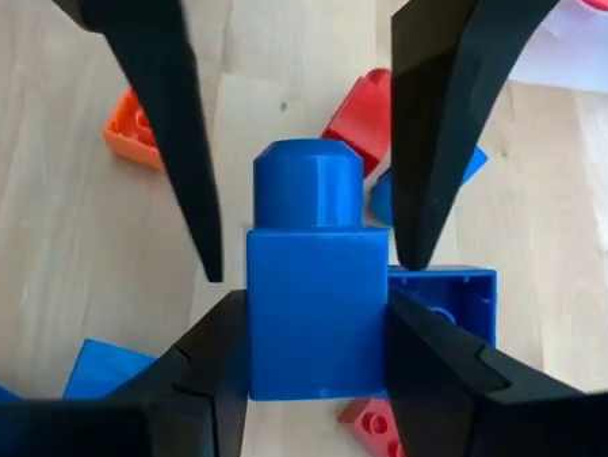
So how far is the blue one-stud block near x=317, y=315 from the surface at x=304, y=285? 0.7 cm
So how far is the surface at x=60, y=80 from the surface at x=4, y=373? 14.5 cm
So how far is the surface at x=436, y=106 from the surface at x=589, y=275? 22.1 cm
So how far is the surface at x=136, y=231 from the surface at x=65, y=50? 10.8 cm
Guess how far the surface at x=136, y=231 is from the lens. 20.5 cm
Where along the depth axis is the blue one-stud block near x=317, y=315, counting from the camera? 9.5 cm
